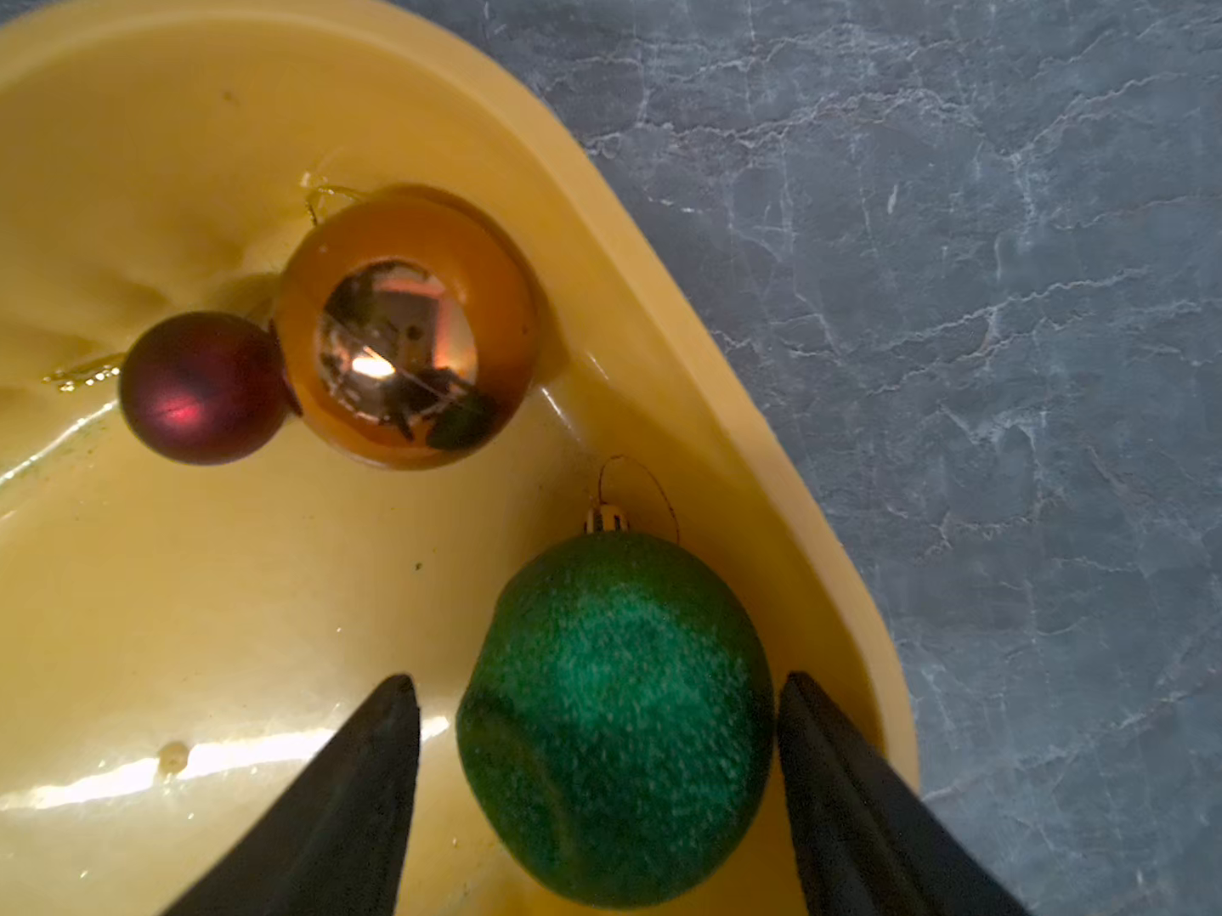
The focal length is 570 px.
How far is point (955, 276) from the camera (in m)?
0.165
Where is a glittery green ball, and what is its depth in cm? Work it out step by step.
Position in the image: (618, 714)
Edges: (482, 645), (762, 799)
Apparent span = sqrt((762 - 482)^2 + (799 - 645)^2) = 320 px
True span: about 4.7 cm
Distance = focal length * true span / apparent span = 570 * 4.7 / 320 = 8.4 cm
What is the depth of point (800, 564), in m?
0.084
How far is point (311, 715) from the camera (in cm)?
12.8
